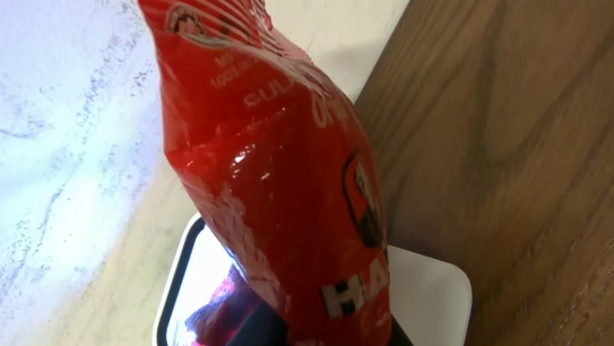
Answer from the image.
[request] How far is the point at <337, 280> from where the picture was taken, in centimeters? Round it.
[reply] around 6 centimeters
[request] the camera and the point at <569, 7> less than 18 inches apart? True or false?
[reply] true
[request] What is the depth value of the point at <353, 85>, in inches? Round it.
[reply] around 10 inches
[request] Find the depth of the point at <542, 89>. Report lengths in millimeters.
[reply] around 178 millimeters
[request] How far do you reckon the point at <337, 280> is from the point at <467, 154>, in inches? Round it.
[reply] around 6 inches
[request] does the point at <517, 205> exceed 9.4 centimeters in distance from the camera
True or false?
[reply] true
